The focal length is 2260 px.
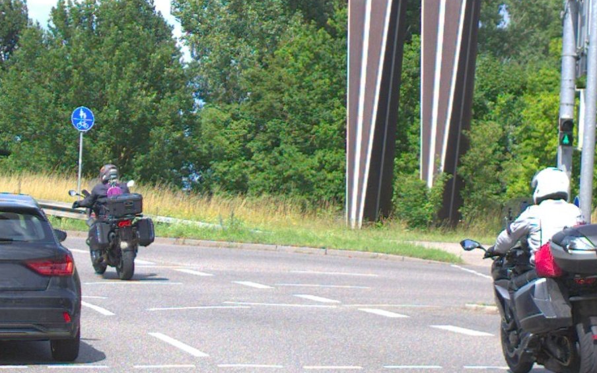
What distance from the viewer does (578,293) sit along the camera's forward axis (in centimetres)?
1641

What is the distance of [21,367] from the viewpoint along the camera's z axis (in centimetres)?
1829

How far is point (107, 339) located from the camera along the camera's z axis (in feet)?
71.2

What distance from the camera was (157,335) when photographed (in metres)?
22.4

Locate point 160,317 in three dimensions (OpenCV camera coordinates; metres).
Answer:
(-1.52, 1.45, 25.03)

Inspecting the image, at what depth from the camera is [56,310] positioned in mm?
17995

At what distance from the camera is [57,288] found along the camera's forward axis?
708 inches

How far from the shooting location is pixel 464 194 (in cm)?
5631

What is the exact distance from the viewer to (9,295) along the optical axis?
17842mm

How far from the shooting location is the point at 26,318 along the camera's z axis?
17876 millimetres
